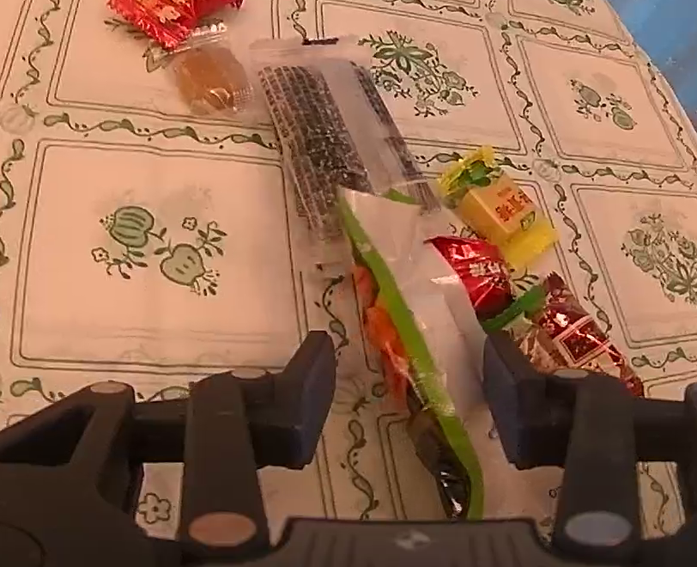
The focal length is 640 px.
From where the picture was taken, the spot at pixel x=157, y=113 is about 8.1 in away.
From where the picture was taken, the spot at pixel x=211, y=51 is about 8.7 in away.
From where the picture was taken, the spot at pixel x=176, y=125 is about 8.1 in away.
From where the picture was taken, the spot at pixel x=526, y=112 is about 10.6 in away.
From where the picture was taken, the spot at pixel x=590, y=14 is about 12.8 in away.
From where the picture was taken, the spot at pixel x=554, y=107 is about 10.9 in away.
